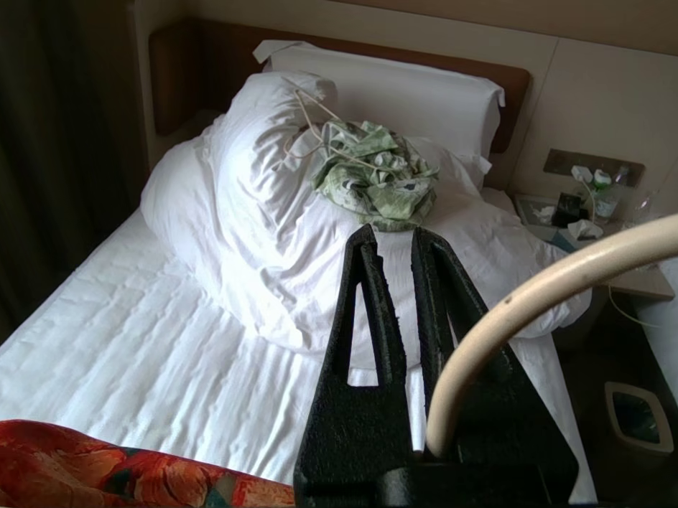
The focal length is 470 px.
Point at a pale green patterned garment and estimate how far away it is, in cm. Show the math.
Pixel: (386, 192)
Endpoints: (323, 145), (431, 208)
Apparent span = sqrt((431 - 323)^2 + (208 - 145)^2) = 125 px
Real span ≈ 26.4 cm
Depth = focal length * real span / apparent span = 470 * 26.4 / 125 = 99.3 cm
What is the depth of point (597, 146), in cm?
163.1
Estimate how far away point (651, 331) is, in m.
1.516
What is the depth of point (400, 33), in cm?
141.3
